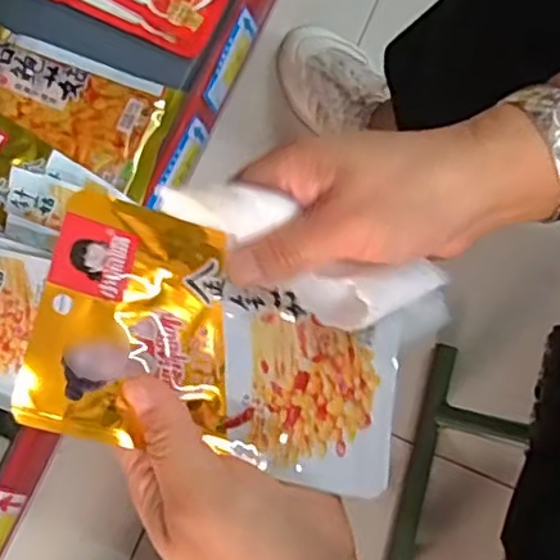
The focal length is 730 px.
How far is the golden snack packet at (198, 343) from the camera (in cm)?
31.2
